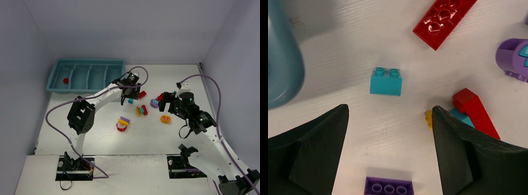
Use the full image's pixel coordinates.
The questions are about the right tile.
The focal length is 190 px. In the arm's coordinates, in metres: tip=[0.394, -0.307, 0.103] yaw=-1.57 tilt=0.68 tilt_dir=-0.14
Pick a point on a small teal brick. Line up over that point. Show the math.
Small teal brick: at (386, 82)
Going straight down, the gripper lands at: (385, 95)
Error right in the picture: about 0.001 m
Error up in the picture: about 0.013 m
Picture right, in the arm's axes = (cos(yaw), sin(yaw)) = (cos(-1.57), sin(-1.57)) = (0.001, -1.000)
Picture up, in the arm's axes = (-sin(yaw), cos(yaw)) = (1.000, 0.001)
Move = error right * picture right + error up * picture up = 0.001 * (0.001, -1.000) + 0.013 * (1.000, 0.001) = (0.013, -0.001) m
Target = tip + move = (0.394, -0.307) + (0.013, -0.001) = (0.407, -0.308) m
Distance to move = sqrt(0.013^2 + (-0.001)^2) = 0.013 m
Lined up before the move (within 0.02 m)? 0.013 < 0.02, so yes
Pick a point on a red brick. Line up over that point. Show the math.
Red brick: at (445, 14)
Going straight down, the gripper lands at: (385, 95)
Error right in the picture: about 0.060 m
Error up in the picture: about 0.079 m
Picture right, in the arm's axes = (cos(yaw), sin(yaw)) = (cos(-1.57), sin(-1.57)) = (0.001, -1.000)
Picture up, in the arm's axes = (-sin(yaw), cos(yaw)) = (1.000, 0.001)
Move = error right * picture right + error up * picture up = 0.060 * (0.001, -1.000) + 0.079 * (1.000, 0.001) = (0.079, -0.060) m
Target = tip + move = (0.394, -0.307) + (0.079, -0.060) = (0.473, -0.367) m
Distance to move = sqrt(0.079^2 + (-0.060)^2) = 0.099 m
Lined up before the move (within 0.02 m)? 0.099 >= 0.02, so no
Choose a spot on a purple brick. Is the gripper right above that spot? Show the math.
Purple brick: at (388, 189)
Going straight down, the gripper lands at: (385, 95)
Error right in the picture: about 0.004 m
Error up in the picture: about -0.132 m
Picture right, in the arm's axes = (cos(yaw), sin(yaw)) = (cos(-1.57), sin(-1.57)) = (0.001, -1.000)
Picture up, in the arm's axes = (-sin(yaw), cos(yaw)) = (1.000, 0.001)
Move = error right * picture right + error up * picture up = 0.004 * (0.001, -1.000) + (-0.132) * (1.000, 0.001) = (-0.132, -0.004) m
Target = tip + move = (0.394, -0.307) + (-0.132, -0.004) = (0.262, -0.311) m
Distance to move = sqrt((-0.132)^2 + (-0.004)^2) = 0.132 m
Lined up (within 0.02 m)? 0.132 >= 0.02, so no
